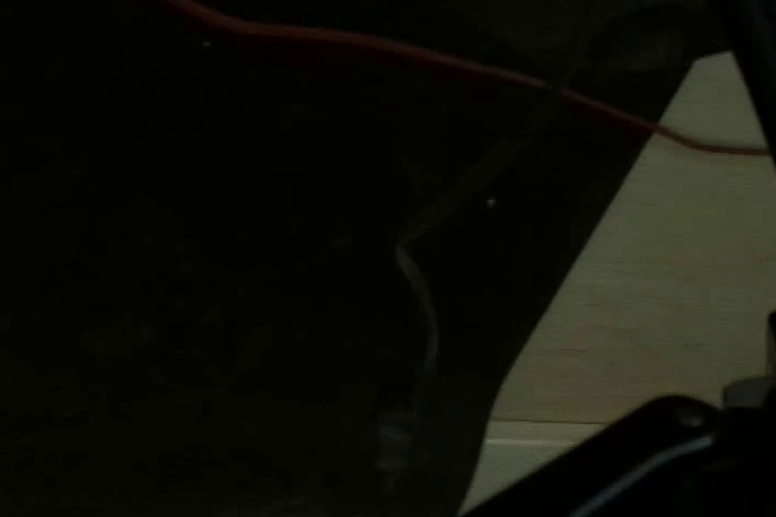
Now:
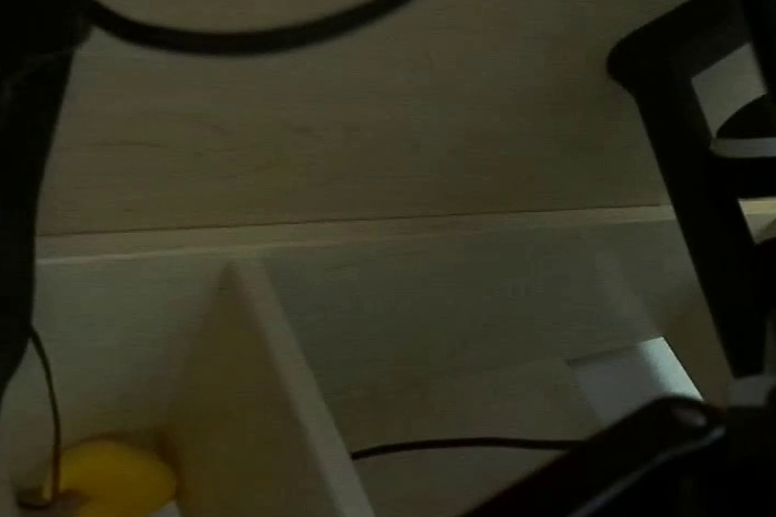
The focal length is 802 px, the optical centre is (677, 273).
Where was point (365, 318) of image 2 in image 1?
hidden
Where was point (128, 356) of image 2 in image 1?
out of view
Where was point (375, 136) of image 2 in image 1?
[752, 352]
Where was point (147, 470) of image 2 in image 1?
out of view
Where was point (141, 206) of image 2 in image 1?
[566, 399]
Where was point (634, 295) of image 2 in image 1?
out of view
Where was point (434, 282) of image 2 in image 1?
hidden
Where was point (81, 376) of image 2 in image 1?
out of view
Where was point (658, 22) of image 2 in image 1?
out of view
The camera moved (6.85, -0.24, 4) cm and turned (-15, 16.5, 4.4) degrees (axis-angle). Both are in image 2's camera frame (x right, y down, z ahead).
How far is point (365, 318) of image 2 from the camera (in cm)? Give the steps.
Match in image 1: hidden, so can't triangulate
Estimated depth: about 59.2 cm
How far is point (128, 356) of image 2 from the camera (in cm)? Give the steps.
Match in image 1: out of view, so can't triangulate
Estimated depth: about 47.8 cm
